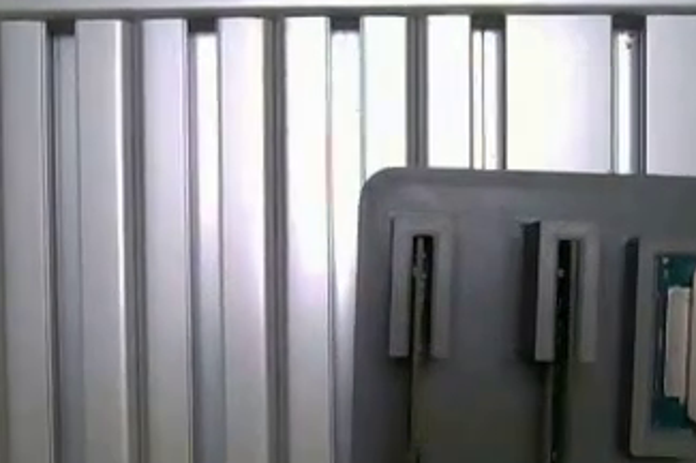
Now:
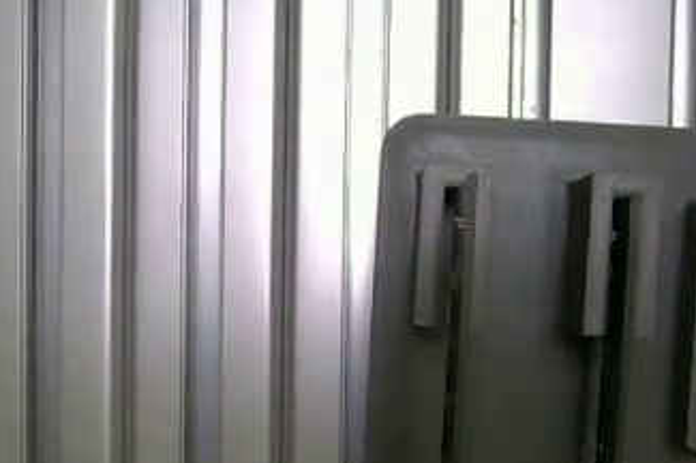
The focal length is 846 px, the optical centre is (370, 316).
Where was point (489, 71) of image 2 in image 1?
[452, 122]
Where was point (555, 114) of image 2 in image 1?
[511, 159]
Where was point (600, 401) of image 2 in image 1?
[553, 416]
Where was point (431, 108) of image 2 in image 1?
[402, 156]
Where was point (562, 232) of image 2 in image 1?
[518, 268]
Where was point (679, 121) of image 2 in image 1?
[621, 165]
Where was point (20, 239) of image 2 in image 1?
[44, 283]
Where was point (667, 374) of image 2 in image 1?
[614, 389]
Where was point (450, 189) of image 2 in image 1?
[418, 237]
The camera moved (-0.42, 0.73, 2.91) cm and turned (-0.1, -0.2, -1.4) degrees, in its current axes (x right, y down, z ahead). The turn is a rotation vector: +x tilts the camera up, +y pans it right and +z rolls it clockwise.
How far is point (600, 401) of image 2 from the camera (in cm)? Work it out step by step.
Match in image 1: (553, 416)
Lens distortion: small
Without the rotation = (553, 416) rotated by (0.1, 0.2, 1.4) degrees = (554, 419)
Parallax in x = 554 - 600 = -46 px
Pixels from centre = 554 - 370 = 184 px
Depth = (focal length × move right - pixels from centre × move ahead) / parallax = (846 × (-0.42) - 184 × 2.91) / (-46) = (-355.32 - 535.44) / (-46) = -890.76 / (-46) = 19.4 cm
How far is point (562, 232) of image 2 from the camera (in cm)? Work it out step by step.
Match in image 1: (518, 268)
Lens distortion: small
Without the rotation = (518, 268) rotated by (0.1, 0.2, 1.4) degrees = (522, 270)
Parallax in x = 522 - 562 = -40 px
Pixels from centre = 522 - 370 = 152 px
Depth = (focal length × move right - pixels from centre × move ahead) / parallax = (846 × (-0.42) - 152 × 2.91) / (-40) = (-355.32 - 442.32) / (-40) = -797.64 / (-40) = 19.9 cm
